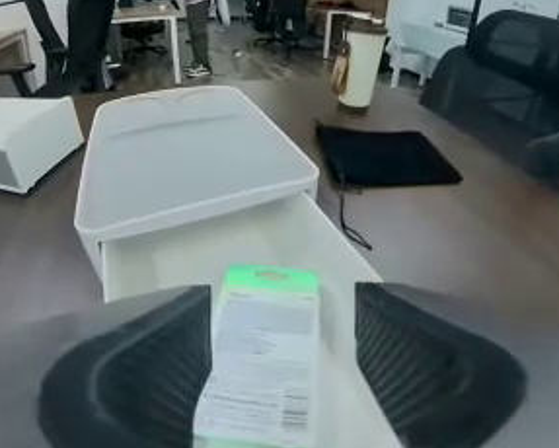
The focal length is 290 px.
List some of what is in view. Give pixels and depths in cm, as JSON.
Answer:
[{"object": "package", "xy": [263, 361], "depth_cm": 19.2}]

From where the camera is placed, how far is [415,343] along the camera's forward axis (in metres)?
0.077

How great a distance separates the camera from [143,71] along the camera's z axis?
2.623m

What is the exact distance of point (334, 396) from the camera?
19.8 centimetres

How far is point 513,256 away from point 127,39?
4.177m

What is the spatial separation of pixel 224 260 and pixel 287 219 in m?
0.067

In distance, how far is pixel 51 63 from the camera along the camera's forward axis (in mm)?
1303

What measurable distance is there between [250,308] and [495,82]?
0.712m

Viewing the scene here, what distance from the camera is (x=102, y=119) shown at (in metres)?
0.306

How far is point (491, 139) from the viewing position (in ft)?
1.708

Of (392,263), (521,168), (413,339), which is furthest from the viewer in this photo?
(521,168)

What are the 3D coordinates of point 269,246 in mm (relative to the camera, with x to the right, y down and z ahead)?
(-9, 22, 285)

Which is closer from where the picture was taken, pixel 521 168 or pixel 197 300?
pixel 197 300

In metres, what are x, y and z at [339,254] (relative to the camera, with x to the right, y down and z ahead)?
(0.045, 0.024, 0.226)

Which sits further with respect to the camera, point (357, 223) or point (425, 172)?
point (425, 172)

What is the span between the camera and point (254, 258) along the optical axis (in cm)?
27.5

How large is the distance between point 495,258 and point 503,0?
189.5 centimetres

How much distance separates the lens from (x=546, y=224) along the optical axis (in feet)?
1.087
